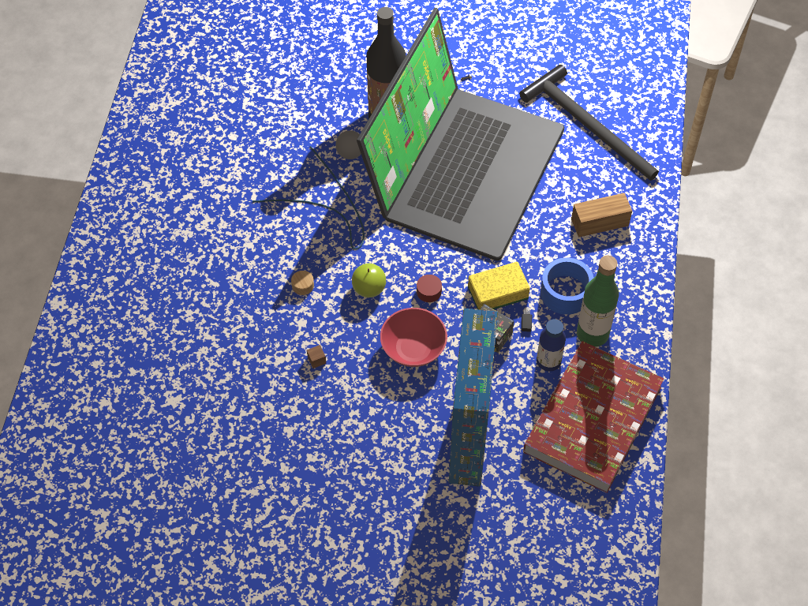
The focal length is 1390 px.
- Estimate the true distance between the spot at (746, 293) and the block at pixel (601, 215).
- 3.6 ft
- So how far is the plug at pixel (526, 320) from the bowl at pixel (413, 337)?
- 0.7 ft
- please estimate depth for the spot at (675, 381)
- 11.3 ft
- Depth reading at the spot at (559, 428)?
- 7.9 ft
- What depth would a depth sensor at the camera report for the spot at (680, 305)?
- 11.7 ft
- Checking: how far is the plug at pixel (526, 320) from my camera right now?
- 8.3 ft
